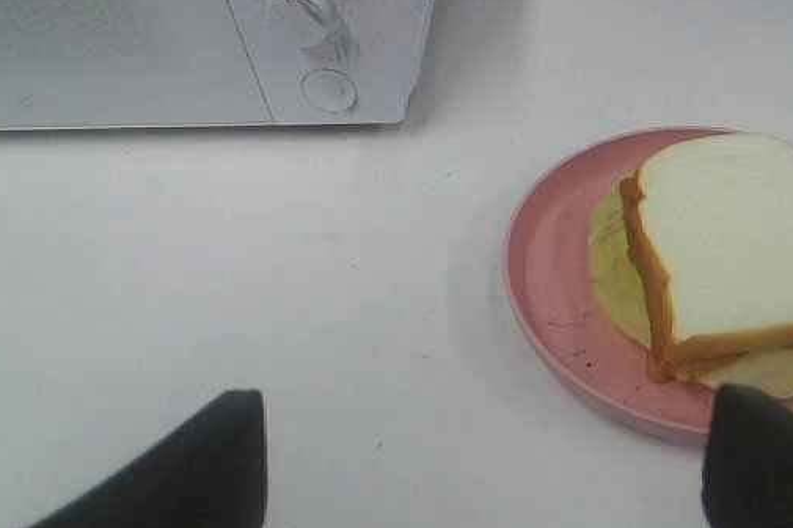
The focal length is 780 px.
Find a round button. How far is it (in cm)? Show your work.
Location: (330, 90)
Endpoints: (303, 90), (355, 90)
Span in the image = 355 − 303 = 52 px
Physical span ≈ 3.5 cm
Distance = focal length × physical span / span in the image = 780 × 3.5 / 52 = 52.5 cm
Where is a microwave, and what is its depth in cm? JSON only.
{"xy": [142, 10], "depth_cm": 48.6}
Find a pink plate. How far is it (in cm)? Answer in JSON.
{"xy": [567, 326], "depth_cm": 42.9}
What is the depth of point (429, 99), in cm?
57.9
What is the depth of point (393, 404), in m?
0.411
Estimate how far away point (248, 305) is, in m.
0.465
